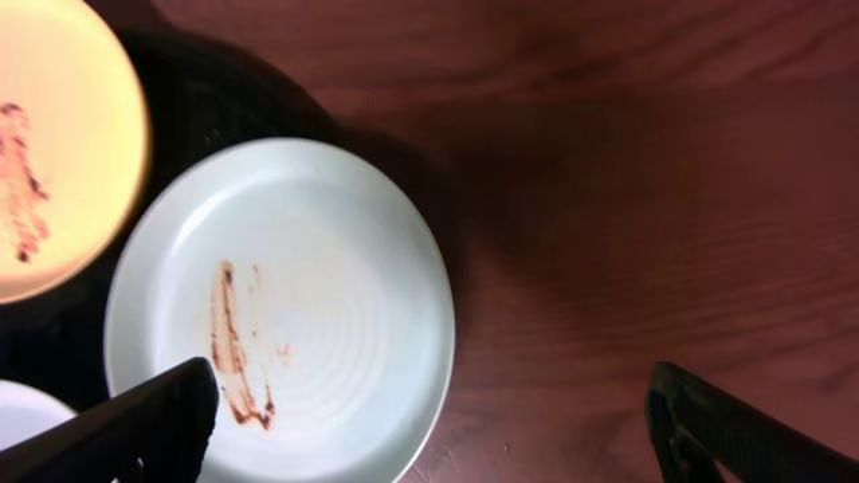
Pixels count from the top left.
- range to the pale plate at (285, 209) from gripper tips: 17.1cm
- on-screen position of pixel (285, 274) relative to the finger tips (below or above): above
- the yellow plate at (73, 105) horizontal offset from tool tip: left 20.8cm
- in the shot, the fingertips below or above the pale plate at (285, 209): below
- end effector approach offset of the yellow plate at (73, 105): 18.9cm
